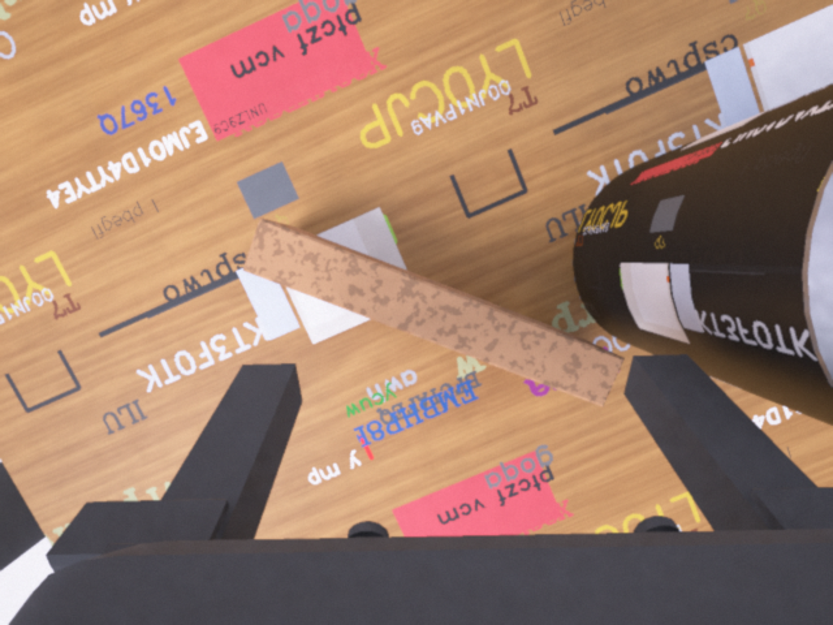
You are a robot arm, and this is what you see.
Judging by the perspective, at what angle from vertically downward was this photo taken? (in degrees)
7 degrees
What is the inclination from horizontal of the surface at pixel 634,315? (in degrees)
90 degrees
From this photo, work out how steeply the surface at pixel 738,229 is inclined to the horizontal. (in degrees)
90 degrees
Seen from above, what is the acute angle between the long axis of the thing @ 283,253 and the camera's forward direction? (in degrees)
65 degrees
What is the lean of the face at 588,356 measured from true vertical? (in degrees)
89 degrees
